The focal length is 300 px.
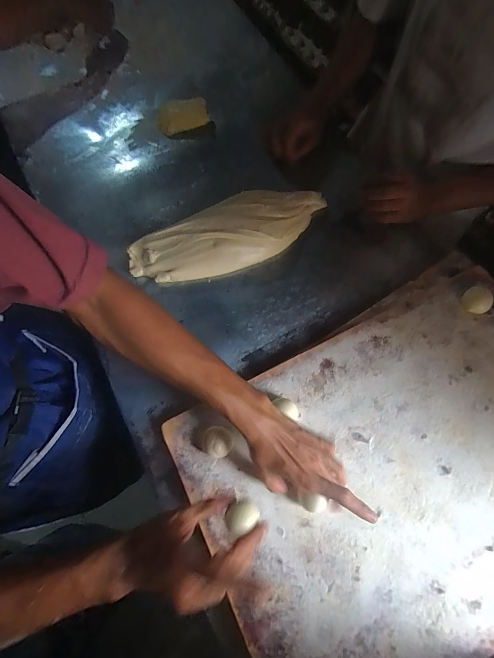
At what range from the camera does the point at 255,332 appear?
505 millimetres

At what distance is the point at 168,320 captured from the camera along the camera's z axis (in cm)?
34.2

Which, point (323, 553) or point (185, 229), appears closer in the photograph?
point (323, 553)

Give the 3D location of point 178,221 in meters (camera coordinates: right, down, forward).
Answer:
(-0.130, -0.203, 0.571)

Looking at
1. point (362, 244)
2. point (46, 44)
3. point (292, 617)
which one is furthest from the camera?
point (46, 44)

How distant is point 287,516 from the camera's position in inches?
16.08

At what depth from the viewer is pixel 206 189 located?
1.955ft

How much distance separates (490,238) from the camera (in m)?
1.344

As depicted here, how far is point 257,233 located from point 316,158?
267 millimetres

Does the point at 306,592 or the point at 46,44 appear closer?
the point at 306,592

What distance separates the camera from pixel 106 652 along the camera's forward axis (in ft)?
2.769

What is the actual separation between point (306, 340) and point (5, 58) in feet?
3.484

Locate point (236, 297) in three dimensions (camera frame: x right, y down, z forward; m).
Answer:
(-0.018, -0.055, 0.530)

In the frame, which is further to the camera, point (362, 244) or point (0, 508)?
point (362, 244)

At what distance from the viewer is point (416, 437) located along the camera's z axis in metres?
0.442

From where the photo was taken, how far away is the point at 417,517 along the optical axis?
0.412m

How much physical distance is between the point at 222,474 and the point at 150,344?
222mm

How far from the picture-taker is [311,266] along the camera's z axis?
1.851 ft

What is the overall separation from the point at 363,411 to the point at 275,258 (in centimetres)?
30.0

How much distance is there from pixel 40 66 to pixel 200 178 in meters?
0.599

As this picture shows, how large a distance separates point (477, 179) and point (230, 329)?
500mm

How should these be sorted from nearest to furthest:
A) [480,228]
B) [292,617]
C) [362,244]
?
[292,617], [362,244], [480,228]

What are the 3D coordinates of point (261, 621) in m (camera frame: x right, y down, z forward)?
(0.018, 0.360, 0.372)
